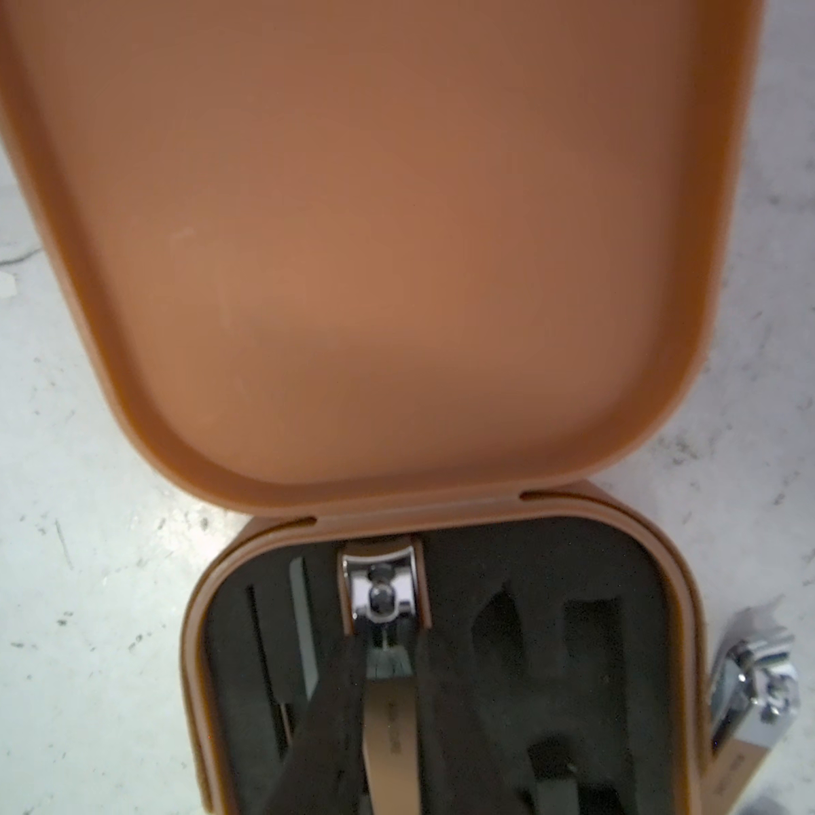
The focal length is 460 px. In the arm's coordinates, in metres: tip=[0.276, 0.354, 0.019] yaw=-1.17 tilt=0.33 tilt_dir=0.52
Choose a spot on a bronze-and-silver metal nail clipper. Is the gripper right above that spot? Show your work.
Bronze-and-silver metal nail clipper: pixel (383, 600)
Spot straight below the gripper: (387, 660)
Error right in the picture ≈ 0.000 m
Error up in the picture ≈ 0.017 m
Picture right, in the arm's axes = (cos(yaw), sin(yaw)) = (cos(-1.17), sin(-1.17)) = (0.390, -0.921)
Picture up, in the arm's axes = (-sin(yaw), cos(yaw)) = (0.921, 0.390)
Move = error right * picture right + error up * picture up = 0.000 * (0.390, -0.921) + 0.017 * (0.921, 0.390) = (0.016, 0.007) m
New position = tip + move = (0.276, 0.354) + (0.016, 0.007) = (0.292, 0.361) m
Distance to move = sqrt(0.016^2 + 0.007^2) = 0.017 m
Lined up (within 0.02 m)? 0.017 < 0.02, so yes
